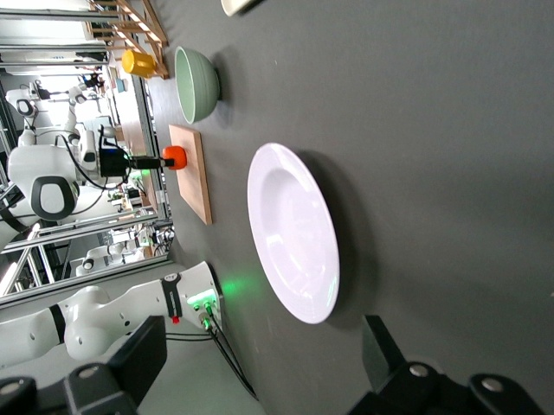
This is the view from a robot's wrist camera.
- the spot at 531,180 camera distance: 7.2 inches.
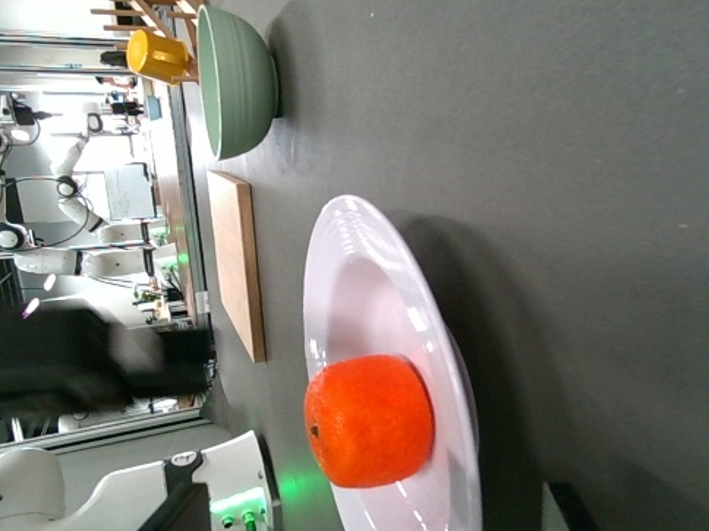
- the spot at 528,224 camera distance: 7.8 inches.
